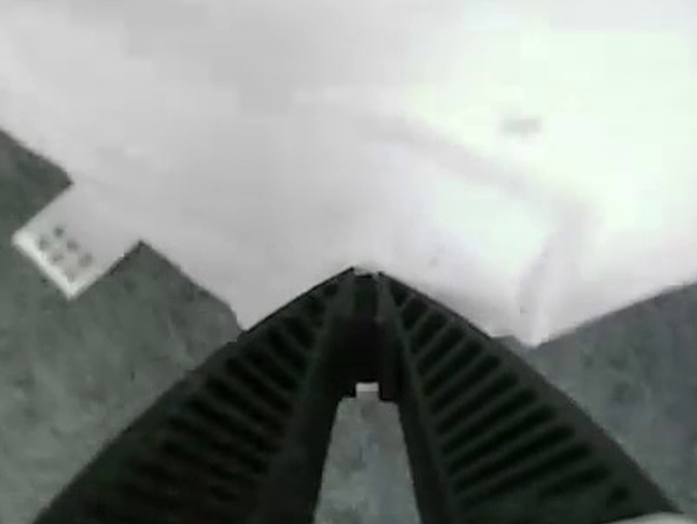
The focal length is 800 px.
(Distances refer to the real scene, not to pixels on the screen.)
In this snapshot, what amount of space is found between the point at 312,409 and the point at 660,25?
0.272 feet

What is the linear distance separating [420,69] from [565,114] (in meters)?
0.027

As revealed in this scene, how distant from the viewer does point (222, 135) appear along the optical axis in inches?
6.08

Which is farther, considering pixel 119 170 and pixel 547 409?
pixel 119 170

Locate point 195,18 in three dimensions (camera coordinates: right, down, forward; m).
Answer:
(-0.027, -0.043, 0.142)

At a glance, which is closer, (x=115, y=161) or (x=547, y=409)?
(x=547, y=409)

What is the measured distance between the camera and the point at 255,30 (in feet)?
0.462

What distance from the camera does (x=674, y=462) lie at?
19.1 centimetres

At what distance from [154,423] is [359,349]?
0.036 metres

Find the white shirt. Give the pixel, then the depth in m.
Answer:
(453,43), 0.135 m

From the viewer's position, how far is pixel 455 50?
135mm

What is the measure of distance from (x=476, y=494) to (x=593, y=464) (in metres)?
0.014

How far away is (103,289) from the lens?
190mm

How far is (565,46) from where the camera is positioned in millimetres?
132

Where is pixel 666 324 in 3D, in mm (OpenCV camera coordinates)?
(67, 13, 166)

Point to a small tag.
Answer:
[64,245]

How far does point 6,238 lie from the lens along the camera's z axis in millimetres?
186

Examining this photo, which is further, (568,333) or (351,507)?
(351,507)

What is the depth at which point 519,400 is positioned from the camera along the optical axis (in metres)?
0.104
